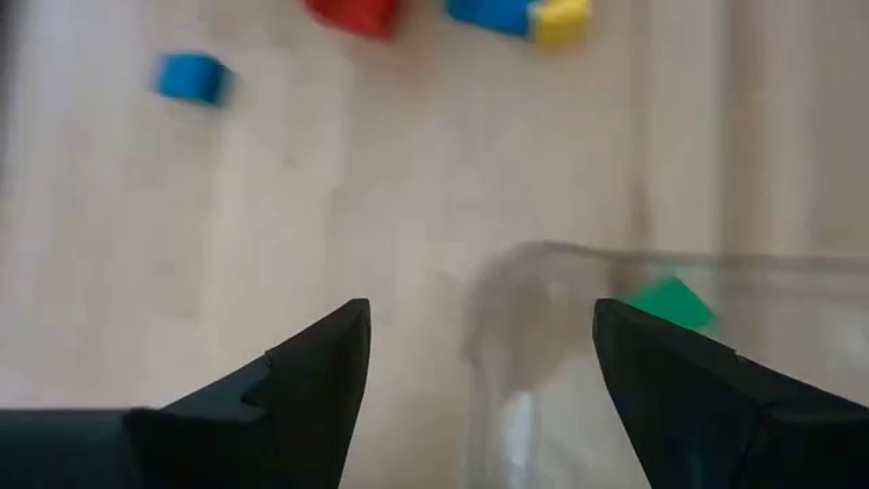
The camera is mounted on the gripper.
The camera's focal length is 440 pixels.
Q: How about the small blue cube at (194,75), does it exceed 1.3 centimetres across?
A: Yes
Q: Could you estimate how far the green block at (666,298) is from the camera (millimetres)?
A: 232
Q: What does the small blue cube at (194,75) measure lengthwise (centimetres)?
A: 4.9
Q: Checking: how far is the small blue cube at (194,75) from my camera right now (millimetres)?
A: 295
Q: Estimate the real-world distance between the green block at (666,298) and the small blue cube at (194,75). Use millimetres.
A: 325
